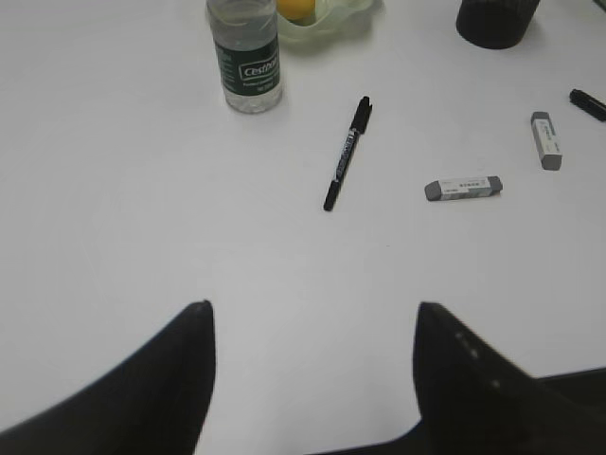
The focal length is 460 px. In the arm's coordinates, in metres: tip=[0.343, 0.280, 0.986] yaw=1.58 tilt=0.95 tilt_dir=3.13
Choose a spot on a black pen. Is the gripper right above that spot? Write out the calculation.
Black pen: at (365, 108)
Spot straight below the gripper: (297, 448)
Error right in the image ≈ 0.062 m
Error up in the image ≈ 0.300 m
Image right, in the arm's axes = (cos(yaw), sin(yaw)) = (cos(1.58), sin(1.58)) = (-0.009, 1.000)
Image up, in the arm's axes = (-sin(yaw), cos(yaw)) = (-1.000, -0.009)
Move = error right × image right + error up × image up = 0.062 × (-0.009, 1.000) + 0.300 × (-1.000, -0.009) = (-0.301, 0.059) m
Target = tip + move = (0.343, 0.280) + (-0.301, 0.059) = (0.042, 0.339) m
Distance to move = √((-0.301)² + 0.059²) = 0.307 m
Lined up (within 0.02 m)? 0.307 ≥ 0.02, so no
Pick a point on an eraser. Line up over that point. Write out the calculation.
Eraser: at (543, 132)
Spot straight below the gripper: (297, 448)
Error right in the image ≈ 0.229 m
Error up in the image ≈ 0.270 m
Image right, in the arm's axes = (cos(yaw), sin(yaw)) = (cos(1.58), sin(1.58)) = (-0.009, 1.000)
Image up, in the arm's axes = (-sin(yaw), cos(yaw)) = (-1.000, -0.009)
Move = error right × image right + error up × image up = 0.229 × (-0.009, 1.000) + 0.270 × (-1.000, -0.009) = (-0.272, 0.227) m
Target = tip + move = (0.343, 0.280) + (-0.272, 0.227) = (0.071, 0.507) m
Distance to move = √((-0.272)² + 0.227²) = 0.354 m
Lined up to begin with (within 0.02 m)? 0.354 ≥ 0.02, so no
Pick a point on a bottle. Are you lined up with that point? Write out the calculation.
Bottle: at (242, 24)
Spot straight below the gripper: (297, 448)
Error right in the image ≈ -0.051 m
Error up in the image ≈ 0.302 m
Image right, in the arm's axes = (cos(yaw), sin(yaw)) = (cos(1.58), sin(1.58)) = (-0.009, 1.000)
Image up, in the arm's axes = (-sin(yaw), cos(yaw)) = (-1.000, -0.009)
Move = error right × image right + error up × image up = -0.051 × (-0.009, 1.000) + 0.302 × (-1.000, -0.009) = (-0.302, -0.054) m
Target = tip + move = (0.343, 0.280) + (-0.302, -0.054) = (0.041, 0.226) m
Distance to move = √((-0.302)² + (-0.054)²) = 0.307 m
Lined up (within 0.02 m)? 0.307 ≥ 0.02, so no
